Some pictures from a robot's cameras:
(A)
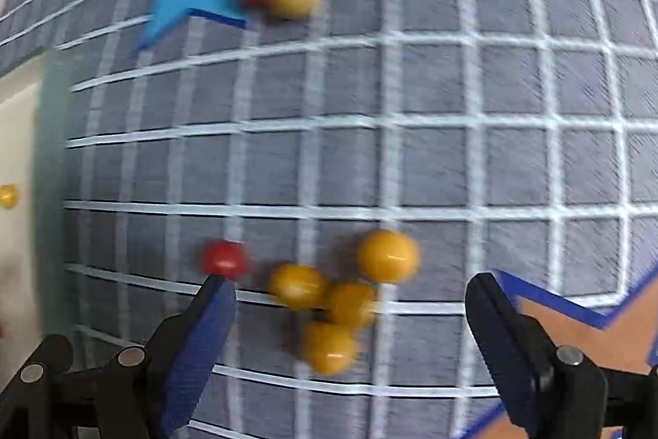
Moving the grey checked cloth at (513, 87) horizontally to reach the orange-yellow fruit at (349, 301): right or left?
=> Left.
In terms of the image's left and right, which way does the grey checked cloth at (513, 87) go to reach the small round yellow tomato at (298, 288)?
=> Left.
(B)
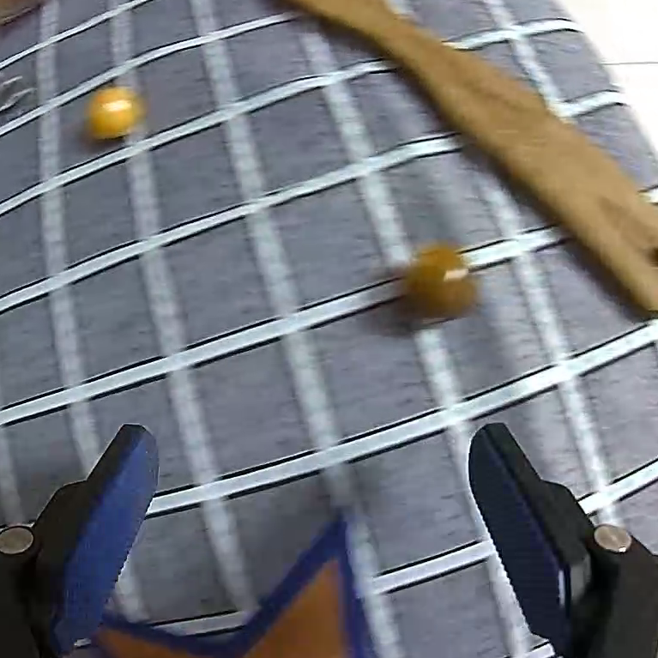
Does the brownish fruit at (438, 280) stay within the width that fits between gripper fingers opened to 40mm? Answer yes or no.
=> Yes.
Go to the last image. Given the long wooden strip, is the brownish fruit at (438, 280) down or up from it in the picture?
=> Down.
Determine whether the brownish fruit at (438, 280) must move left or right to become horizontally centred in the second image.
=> Left.
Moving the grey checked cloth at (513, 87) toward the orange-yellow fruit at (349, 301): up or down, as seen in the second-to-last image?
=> Down.
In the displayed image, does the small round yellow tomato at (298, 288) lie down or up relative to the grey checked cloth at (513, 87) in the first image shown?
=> Down.
